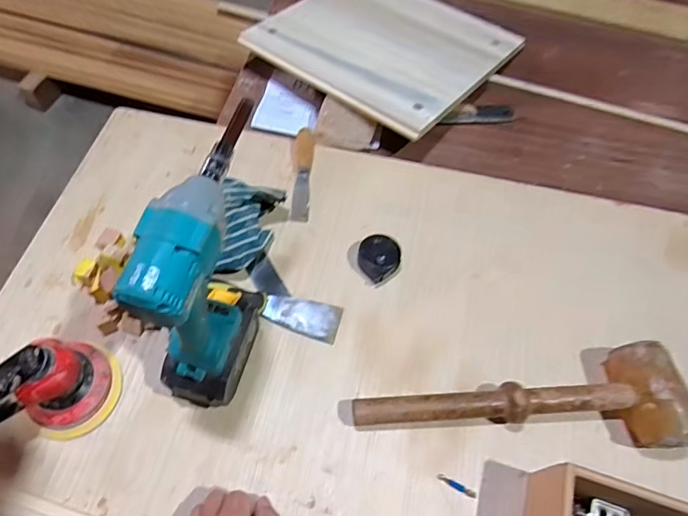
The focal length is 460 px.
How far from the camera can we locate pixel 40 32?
5.623 ft

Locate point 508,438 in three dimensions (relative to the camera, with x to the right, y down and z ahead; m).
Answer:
(0.182, 0.203, 0.528)

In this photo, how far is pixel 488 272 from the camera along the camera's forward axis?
63.8 centimetres

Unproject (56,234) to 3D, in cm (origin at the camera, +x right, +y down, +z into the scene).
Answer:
(-40.3, -3.3, 61.1)

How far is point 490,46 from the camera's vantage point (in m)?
0.840

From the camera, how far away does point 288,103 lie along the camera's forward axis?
2.584 feet

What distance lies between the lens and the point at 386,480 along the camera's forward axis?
0.492 m

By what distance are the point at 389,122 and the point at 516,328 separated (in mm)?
349

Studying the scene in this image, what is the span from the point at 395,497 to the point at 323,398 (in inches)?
5.12

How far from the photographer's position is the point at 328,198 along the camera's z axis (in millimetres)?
681

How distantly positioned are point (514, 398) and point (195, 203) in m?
0.385

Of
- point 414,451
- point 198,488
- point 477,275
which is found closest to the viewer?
point 198,488

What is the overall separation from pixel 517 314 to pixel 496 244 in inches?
4.09

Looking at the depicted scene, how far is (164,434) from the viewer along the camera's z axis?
1.603 ft

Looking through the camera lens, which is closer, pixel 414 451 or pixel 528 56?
pixel 414 451

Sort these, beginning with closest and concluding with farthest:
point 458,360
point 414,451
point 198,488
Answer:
point 198,488 → point 414,451 → point 458,360

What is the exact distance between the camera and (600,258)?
669mm

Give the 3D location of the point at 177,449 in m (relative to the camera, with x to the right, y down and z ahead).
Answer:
(-0.185, 0.214, 0.482)

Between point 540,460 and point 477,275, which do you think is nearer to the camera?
point 540,460

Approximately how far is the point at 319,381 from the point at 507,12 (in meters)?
0.757

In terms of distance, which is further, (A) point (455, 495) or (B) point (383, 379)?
(B) point (383, 379)

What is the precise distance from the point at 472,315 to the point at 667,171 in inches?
16.28

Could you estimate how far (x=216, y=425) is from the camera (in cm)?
50.3
